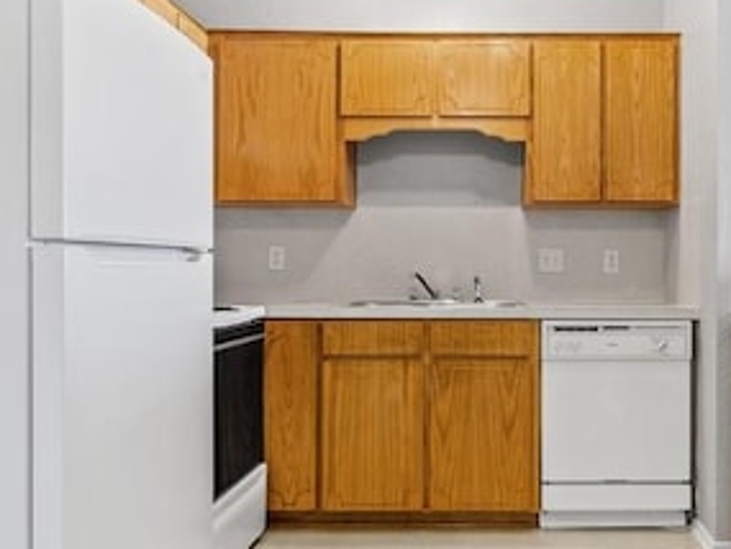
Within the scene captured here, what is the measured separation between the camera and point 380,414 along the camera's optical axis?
384 centimetres

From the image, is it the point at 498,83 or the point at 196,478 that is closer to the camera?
the point at 196,478

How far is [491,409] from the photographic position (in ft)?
12.4

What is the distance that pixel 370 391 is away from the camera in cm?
386

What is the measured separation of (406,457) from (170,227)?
1850 millimetres

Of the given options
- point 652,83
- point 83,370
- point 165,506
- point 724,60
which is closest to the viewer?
point 83,370

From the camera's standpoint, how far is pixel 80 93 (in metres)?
1.88

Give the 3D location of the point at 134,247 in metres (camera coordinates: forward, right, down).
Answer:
(2.12, -0.49, -0.06)

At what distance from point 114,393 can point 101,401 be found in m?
0.06

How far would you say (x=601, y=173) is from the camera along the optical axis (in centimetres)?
408

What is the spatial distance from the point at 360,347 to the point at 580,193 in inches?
47.4

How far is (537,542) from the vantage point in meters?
3.58

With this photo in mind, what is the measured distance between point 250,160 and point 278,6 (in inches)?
31.5

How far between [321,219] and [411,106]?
0.72 metres

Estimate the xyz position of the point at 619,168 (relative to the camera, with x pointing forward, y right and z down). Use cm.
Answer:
(406, 112, -47)

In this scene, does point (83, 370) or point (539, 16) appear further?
point (539, 16)

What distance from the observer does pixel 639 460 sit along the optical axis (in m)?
3.66

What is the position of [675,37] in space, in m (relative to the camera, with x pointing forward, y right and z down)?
(3.99, 1.35, -1.03)

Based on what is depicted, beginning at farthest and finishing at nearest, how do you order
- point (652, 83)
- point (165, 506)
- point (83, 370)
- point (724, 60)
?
point (652, 83), point (724, 60), point (165, 506), point (83, 370)

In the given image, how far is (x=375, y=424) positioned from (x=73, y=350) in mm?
2138

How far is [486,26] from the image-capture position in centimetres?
444

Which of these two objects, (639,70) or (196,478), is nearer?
(196,478)

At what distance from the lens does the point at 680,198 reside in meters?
3.95
